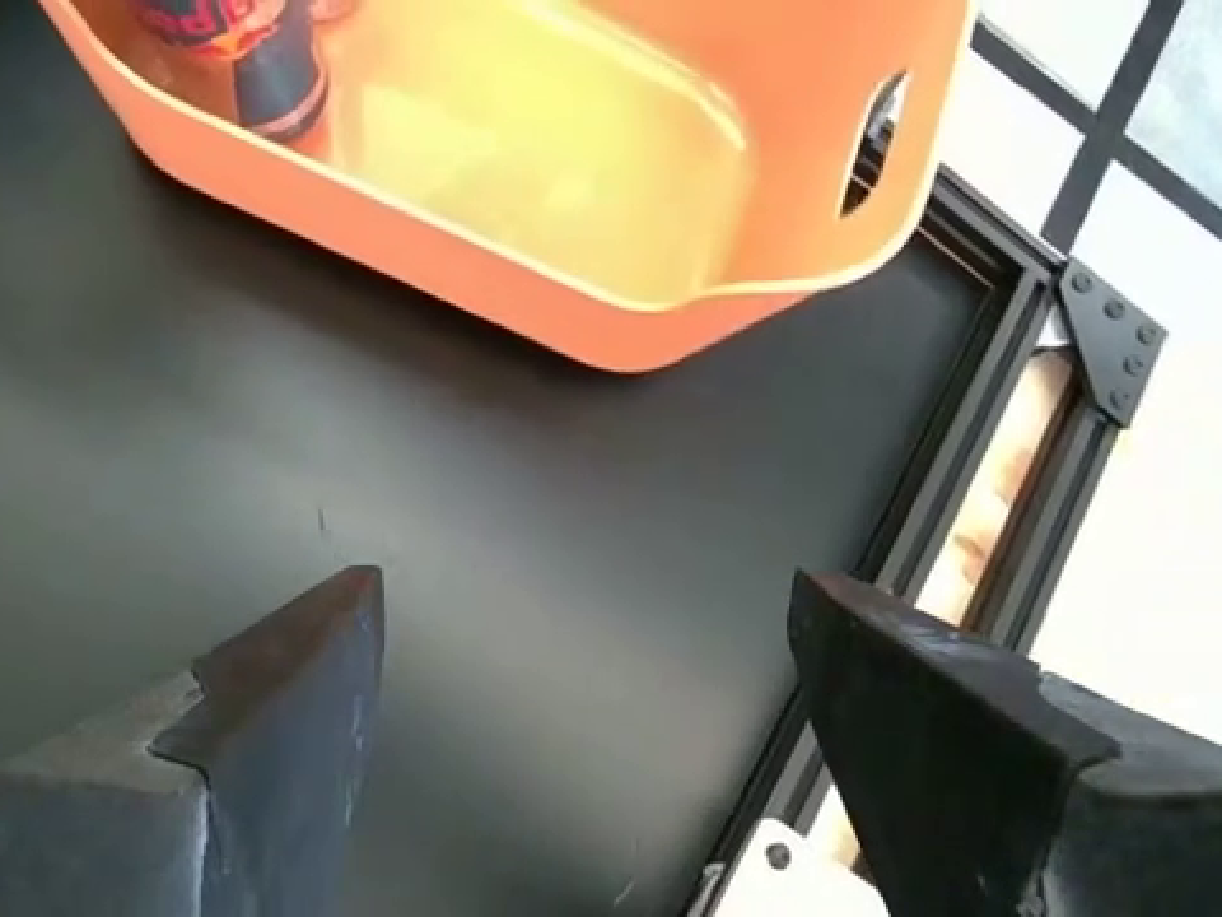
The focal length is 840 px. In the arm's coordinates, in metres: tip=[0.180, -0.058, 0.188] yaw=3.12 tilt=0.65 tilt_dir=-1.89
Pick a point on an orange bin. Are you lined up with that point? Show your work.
Orange bin: at (574, 161)
Spot straight below the gripper: (415, 648)
Gap right in the picture ~ 0.059 m
Gap up in the picture ~ 0.201 m
Picture right, in the arm's axes = (cos(yaw), sin(yaw)) = (cos(3.12), sin(3.12)) = (-1.000, 0.022)
Picture up, in the arm's axes = (-sin(yaw), cos(yaw)) = (-0.022, -1.000)
Move = gap right * picture right + gap up * picture up = 0.059 * (-1.000, 0.022) + 0.201 * (-0.022, -1.000) = (-0.063, -0.200) m
Goal = tip + move = (0.180, -0.058) + (-0.063, -0.200) = (0.117, -0.258) m
Length of the move = sqrt((-0.063)**2 + (-0.200)**2) = 0.210 m
Lined up (within 0.02 m)? 0.210 >= 0.02, so no
